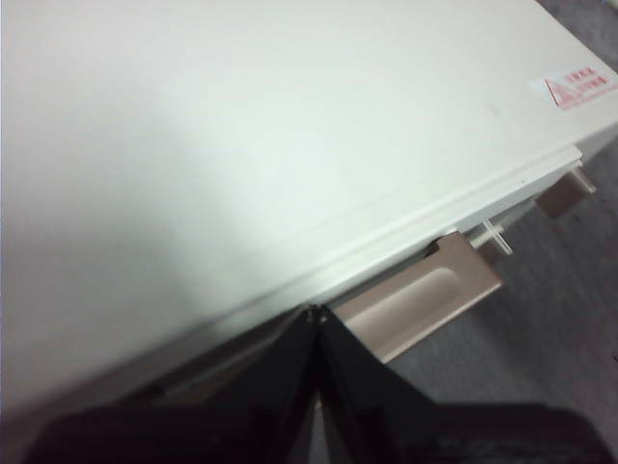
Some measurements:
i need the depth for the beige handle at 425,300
15.2 cm
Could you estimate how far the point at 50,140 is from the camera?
14.0 cm
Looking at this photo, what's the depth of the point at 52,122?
14.3 cm
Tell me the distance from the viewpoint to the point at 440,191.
16.5 cm
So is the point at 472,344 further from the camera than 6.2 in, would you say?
yes
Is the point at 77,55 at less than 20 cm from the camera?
yes
